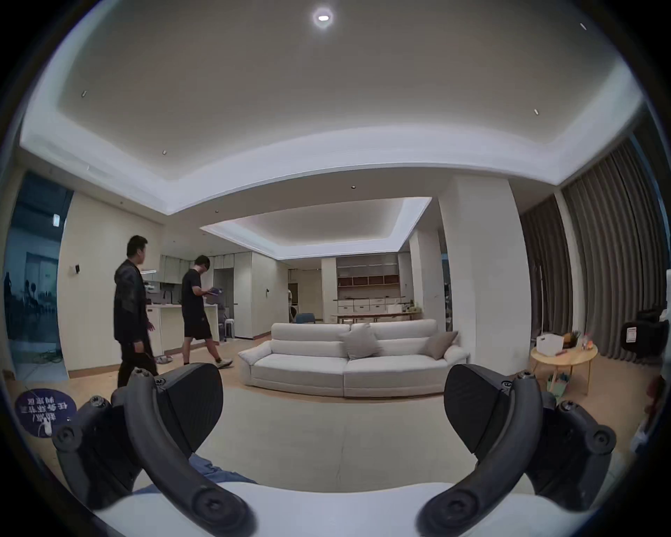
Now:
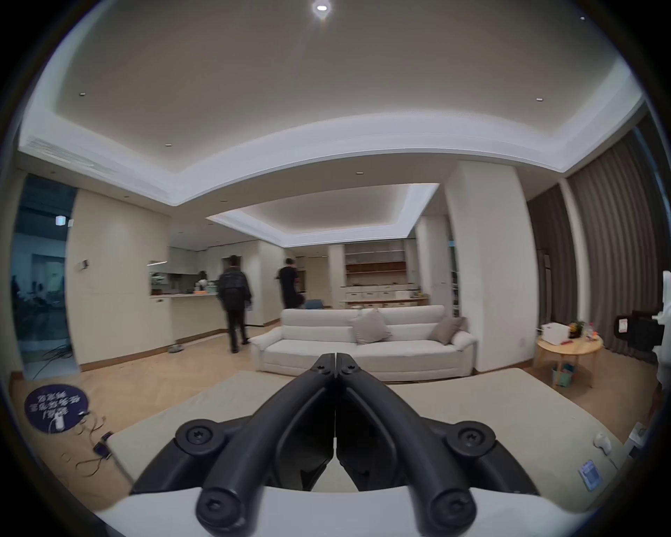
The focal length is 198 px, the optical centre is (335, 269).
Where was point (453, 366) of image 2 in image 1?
[444, 381]
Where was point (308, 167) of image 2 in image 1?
[299, 180]
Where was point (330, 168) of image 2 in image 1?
[321, 181]
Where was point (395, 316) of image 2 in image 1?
[387, 330]
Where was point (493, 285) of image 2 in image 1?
[486, 299]
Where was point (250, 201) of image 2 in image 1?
[242, 213]
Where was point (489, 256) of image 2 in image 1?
[482, 270]
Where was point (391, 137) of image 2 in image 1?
[382, 150]
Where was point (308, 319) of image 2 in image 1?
[297, 333]
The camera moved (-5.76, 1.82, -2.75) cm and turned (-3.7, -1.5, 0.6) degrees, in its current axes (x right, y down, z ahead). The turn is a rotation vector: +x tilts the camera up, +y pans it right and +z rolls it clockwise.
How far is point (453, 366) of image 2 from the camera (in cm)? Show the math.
In image 1: (444, 381)
Lens distortion: too large to triangulate
Depth ~ 164.8 cm
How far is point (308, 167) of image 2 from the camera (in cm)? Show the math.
In image 1: (299, 180)
Lens distortion: too large to triangulate
Depth ~ 195.8 cm
